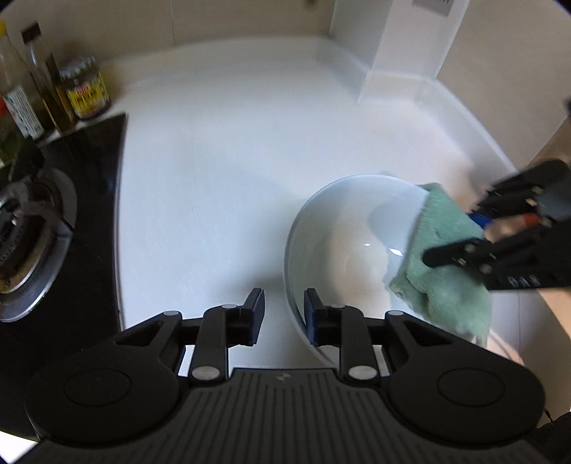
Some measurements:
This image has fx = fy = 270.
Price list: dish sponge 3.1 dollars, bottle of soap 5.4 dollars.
Straight-line distance, pixel x=245, y=274 to the white counter near x=221, y=171? Reply in plain English. Somewhere around 12.6 centimeters.
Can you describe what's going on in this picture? A robot gripper reaches over a pale kitchen counter towards a white bowl, while a second dark gripper on the right holds a green cloth against the bowl. A black stovetop sits on the left, with a few bottles and a jar behind it.
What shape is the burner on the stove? The burner is round.
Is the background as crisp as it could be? No, it's slightly blurry.
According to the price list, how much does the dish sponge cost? The dish sponge costs 3.1 dollars.
